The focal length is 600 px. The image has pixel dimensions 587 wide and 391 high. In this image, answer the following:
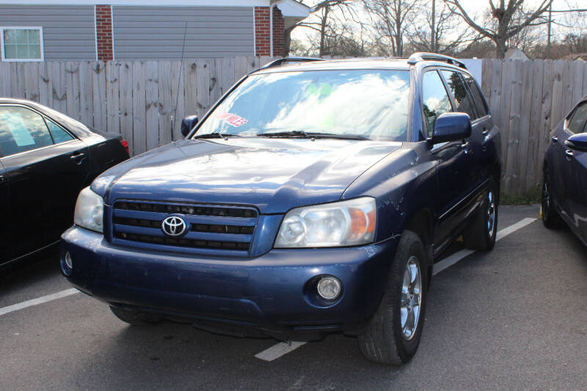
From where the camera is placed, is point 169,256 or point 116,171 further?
point 116,171

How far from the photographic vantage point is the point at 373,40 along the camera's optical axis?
3397 centimetres

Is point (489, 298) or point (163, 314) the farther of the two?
point (489, 298)

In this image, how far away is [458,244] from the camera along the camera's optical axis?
20.8ft

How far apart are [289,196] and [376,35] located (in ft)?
108

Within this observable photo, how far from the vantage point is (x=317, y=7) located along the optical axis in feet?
101

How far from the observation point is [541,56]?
45.2 meters

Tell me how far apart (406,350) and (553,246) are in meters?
3.51

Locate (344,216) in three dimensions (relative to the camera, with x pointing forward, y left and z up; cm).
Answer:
(291, -25, -10)

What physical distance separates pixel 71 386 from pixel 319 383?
1347 millimetres

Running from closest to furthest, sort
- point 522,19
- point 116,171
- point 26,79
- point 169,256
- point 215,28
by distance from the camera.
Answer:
1. point 169,256
2. point 116,171
3. point 26,79
4. point 215,28
5. point 522,19

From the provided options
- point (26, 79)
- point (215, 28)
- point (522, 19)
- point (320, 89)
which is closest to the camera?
point (320, 89)

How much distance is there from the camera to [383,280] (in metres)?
2.97

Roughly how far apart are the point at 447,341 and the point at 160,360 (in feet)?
5.85

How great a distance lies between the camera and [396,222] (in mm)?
3109

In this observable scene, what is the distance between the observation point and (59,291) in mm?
4957

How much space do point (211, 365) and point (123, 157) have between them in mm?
3188

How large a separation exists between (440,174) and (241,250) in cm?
169

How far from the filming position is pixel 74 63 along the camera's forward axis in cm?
863

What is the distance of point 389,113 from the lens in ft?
13.1

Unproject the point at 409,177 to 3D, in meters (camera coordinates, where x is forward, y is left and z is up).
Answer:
(3.41, -0.66, 0.10)

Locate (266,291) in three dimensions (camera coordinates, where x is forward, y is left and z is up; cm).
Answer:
(278, 12, -44)
